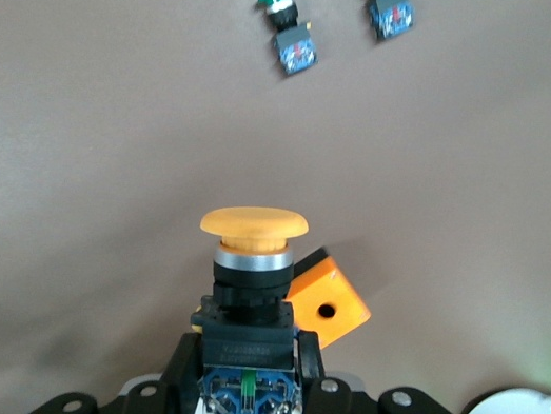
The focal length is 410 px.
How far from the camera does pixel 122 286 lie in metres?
0.493

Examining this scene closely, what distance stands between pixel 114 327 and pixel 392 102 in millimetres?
430

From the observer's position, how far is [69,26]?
39.7 cm

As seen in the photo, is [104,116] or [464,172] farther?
[464,172]

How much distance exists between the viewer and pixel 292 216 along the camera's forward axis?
0.149 metres

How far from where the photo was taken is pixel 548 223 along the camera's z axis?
518 mm

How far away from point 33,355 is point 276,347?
505mm

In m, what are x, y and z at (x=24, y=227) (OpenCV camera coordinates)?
(-0.284, 0.023, 0.458)

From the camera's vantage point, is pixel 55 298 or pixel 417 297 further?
pixel 417 297

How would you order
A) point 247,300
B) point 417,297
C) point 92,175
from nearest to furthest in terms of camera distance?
1. point 247,300
2. point 92,175
3. point 417,297

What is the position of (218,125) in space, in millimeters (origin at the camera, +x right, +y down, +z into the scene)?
(-61, -88, 441)

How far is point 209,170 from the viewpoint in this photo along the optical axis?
1.497 ft

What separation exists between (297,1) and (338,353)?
0.437 metres

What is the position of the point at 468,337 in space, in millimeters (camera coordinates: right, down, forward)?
(269, 182, 566)

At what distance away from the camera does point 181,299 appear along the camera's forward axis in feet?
1.660

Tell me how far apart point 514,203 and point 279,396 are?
474 millimetres

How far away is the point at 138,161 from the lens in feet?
1.464

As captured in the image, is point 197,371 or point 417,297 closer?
point 197,371

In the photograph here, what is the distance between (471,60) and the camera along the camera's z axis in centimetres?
44.2

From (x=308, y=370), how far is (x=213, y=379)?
0.119 ft

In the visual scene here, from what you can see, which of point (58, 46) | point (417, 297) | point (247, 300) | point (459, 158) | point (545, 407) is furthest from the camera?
point (545, 407)

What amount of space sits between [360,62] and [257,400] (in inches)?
14.89

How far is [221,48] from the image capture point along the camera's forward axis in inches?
16.39
